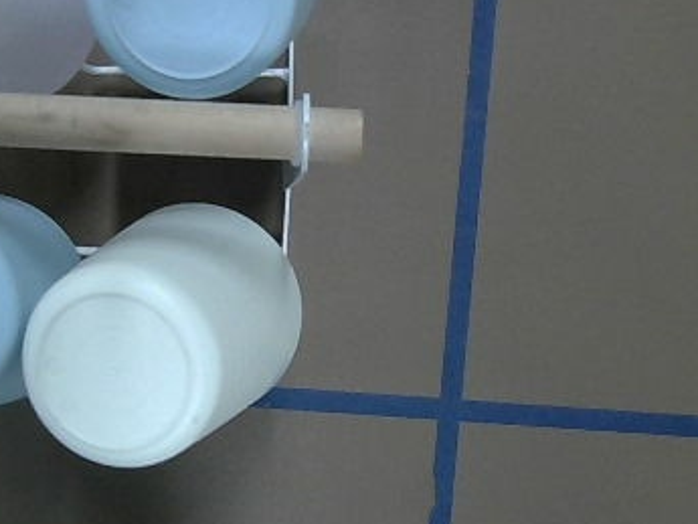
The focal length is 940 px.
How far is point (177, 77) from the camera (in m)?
0.257
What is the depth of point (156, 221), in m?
0.299
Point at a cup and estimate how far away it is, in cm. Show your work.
Location: (172, 328)
Edges: (102, 248), (222, 423)
Apparent span = √((222 − 102)² + (423 − 248)²) = 212 px
Real span ≈ 5.9 cm
Distance = focal length × real span ÷ apparent span = 940 × 5.9 ÷ 212 = 26.2 cm
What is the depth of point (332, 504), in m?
0.418
